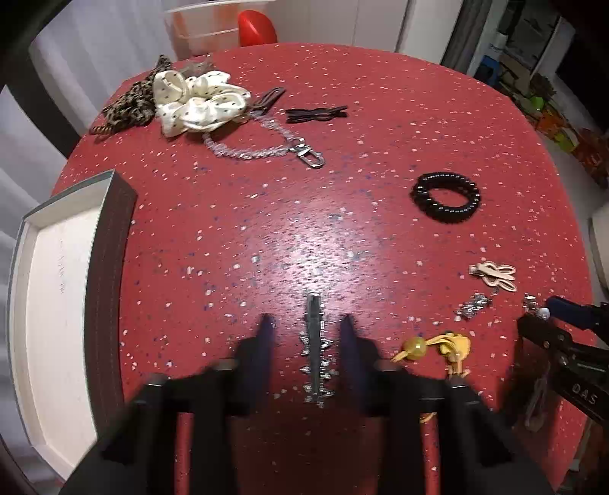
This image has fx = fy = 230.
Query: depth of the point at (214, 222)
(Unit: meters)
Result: Approximately 0.145 m.
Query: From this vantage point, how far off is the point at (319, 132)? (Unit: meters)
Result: Approximately 0.172 m.
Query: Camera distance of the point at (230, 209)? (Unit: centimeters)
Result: Approximately 14.8 cm.
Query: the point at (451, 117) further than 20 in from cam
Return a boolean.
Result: False
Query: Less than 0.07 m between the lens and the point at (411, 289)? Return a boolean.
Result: False
